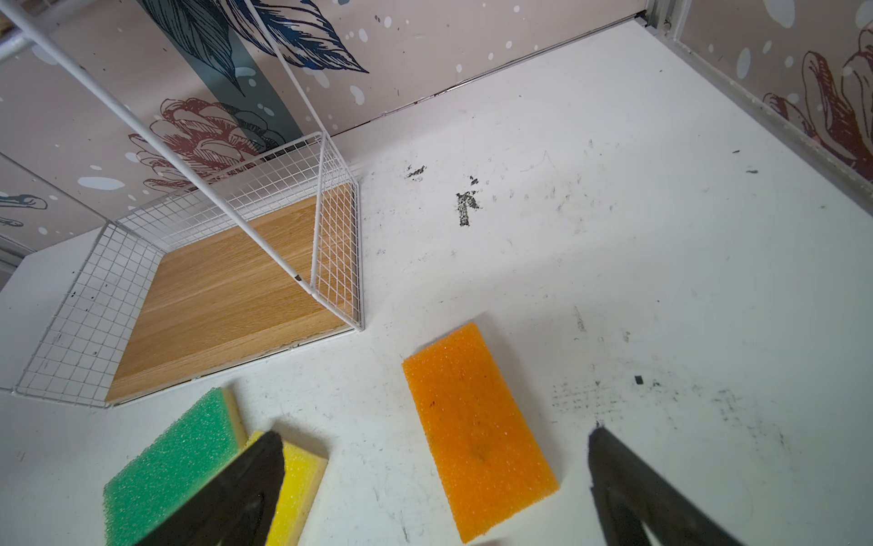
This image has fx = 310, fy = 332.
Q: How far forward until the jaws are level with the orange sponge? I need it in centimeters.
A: 8.0
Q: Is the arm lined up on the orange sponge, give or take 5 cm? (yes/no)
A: No
